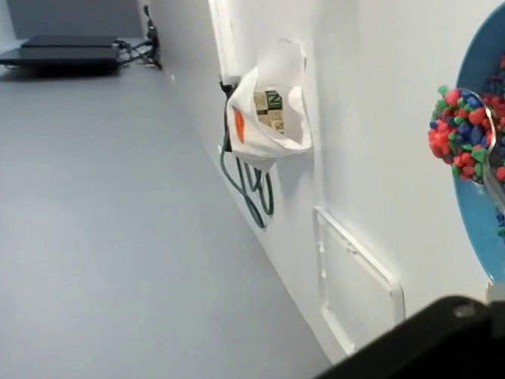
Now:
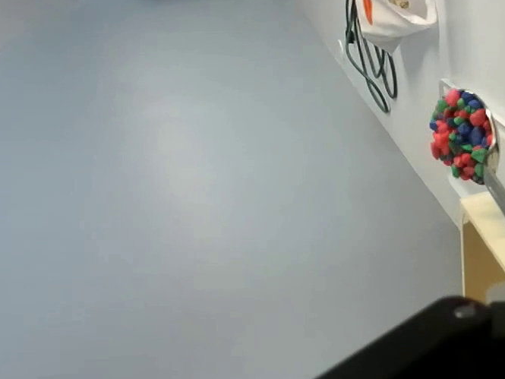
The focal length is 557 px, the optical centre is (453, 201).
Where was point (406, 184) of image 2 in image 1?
[278, 310]
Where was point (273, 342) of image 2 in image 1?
out of view
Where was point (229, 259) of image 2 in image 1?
out of view
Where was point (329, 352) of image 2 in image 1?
out of view
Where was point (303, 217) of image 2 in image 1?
[149, 353]
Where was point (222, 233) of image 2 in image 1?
[39, 377]
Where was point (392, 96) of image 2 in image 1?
[269, 212]
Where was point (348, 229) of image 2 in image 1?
[203, 368]
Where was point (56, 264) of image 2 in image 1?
out of view
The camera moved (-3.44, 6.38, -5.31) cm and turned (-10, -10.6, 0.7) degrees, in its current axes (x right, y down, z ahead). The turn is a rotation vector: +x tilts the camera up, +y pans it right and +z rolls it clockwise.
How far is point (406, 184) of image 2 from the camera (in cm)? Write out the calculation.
Match in image 1: (278, 310)
Lens distortion: small
Corrected for the turn = (278, 310) rotated by (10, 10.6, -0.7) degrees = (389, 210)
Shift in y = 210 - 184 = 26 px
Pixels from centre = 210 - 201 = 9 px
Depth = (focal length × move down - pixels from centre × move ahead) / shift = (557 × 6.38 - 9 × (-5.31)) / 26 = (3553.66 - (-47.79)) / 26 = 3601.45 / 26 = 138.5 cm
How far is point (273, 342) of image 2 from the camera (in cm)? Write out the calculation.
Match in image 1: out of view, so can't triangulate
Depth by eye ≈ 91.4 cm
